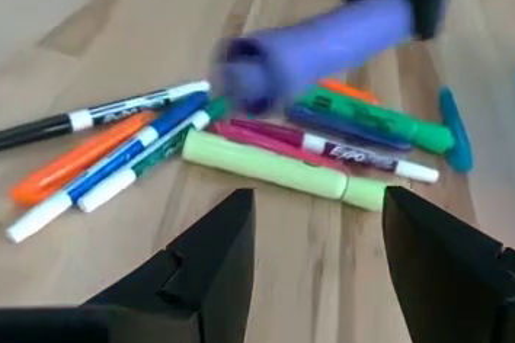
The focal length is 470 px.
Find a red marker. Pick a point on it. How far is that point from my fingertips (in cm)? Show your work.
Where the fingertips would meet: at (325, 204), depth ≈ 10.9 cm
Red marker: at (291, 137), depth ≈ 29.3 cm
Ahead = object depth - fingertip depth = 29.3 - 10.9 = 18.4 cm
Right of the fingertips ≈ -0.3 cm
Down from the fingertips ≈ -1.1 cm
Total distance = √(ahead² + right² + down²) = √(18.4² + (-0.3)² + (-1.1)²) = 18.4 cm
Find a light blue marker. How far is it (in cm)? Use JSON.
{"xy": [42, 212], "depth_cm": 22.0}
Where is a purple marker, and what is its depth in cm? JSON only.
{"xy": [275, 60], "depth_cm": 10.6}
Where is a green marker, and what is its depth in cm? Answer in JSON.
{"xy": [426, 134], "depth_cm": 32.2}
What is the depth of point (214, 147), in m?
0.27
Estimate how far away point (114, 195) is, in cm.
24.2
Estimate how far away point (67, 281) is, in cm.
20.6
